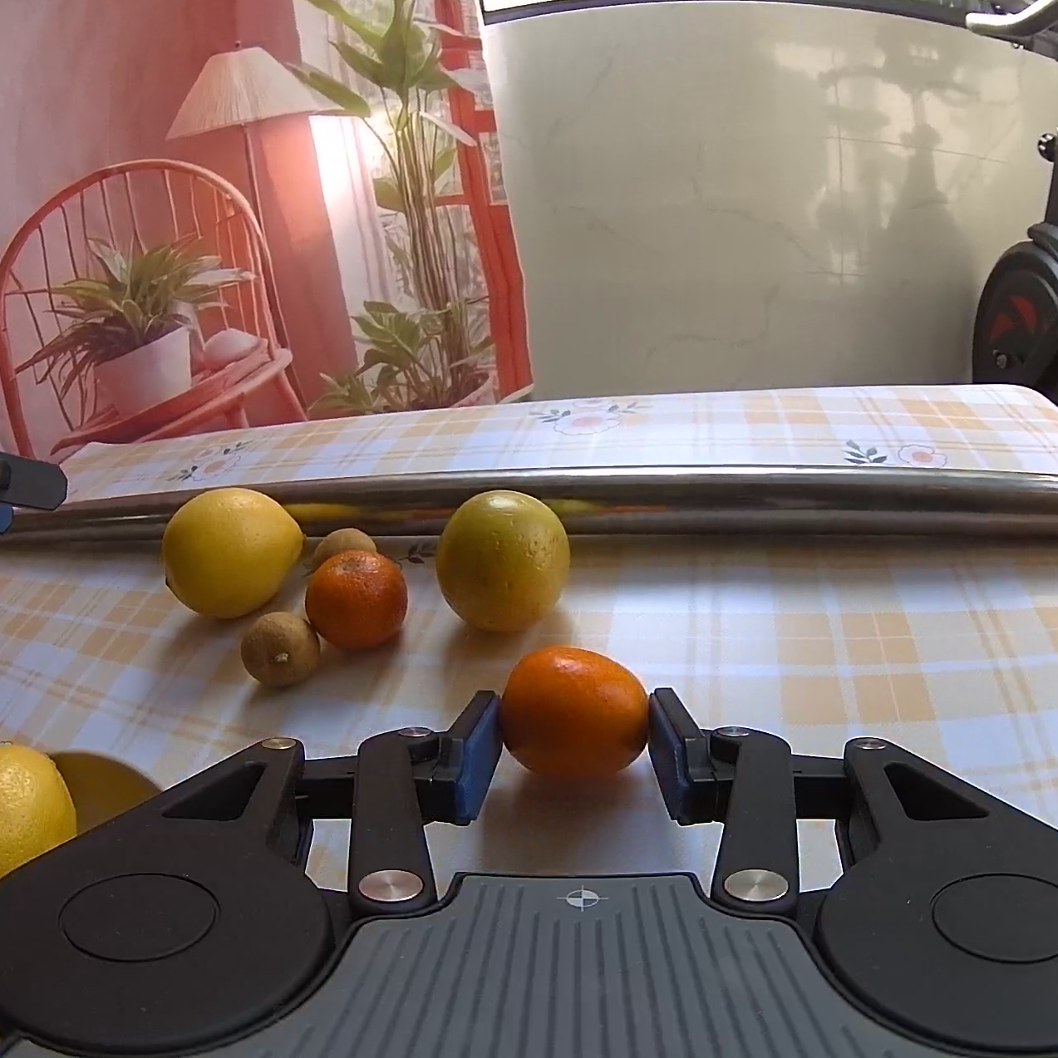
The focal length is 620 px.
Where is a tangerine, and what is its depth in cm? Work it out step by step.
Position in the image: (356, 602)
Opposite edges: (356, 550), (356, 649)
Apparent size = 649 - 550 = 99 px
Physical size: about 3.5 cm
Depth = focal length * physical size / apparent size = 620 * 3.5 / 99 = 21.9 cm
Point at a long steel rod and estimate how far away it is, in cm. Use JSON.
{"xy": [628, 497], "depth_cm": 23.5}
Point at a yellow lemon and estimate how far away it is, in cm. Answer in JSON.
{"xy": [231, 545], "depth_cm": 21.7}
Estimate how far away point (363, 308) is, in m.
0.865
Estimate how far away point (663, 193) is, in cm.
107.0
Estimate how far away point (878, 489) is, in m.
0.216
